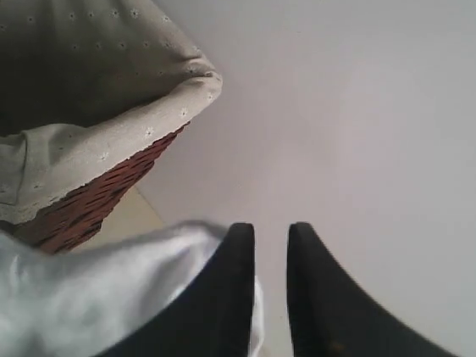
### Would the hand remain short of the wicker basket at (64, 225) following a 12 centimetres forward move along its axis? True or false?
true

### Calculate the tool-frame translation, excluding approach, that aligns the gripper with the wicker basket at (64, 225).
Shift 8.5 inches left and 6.7 inches down.

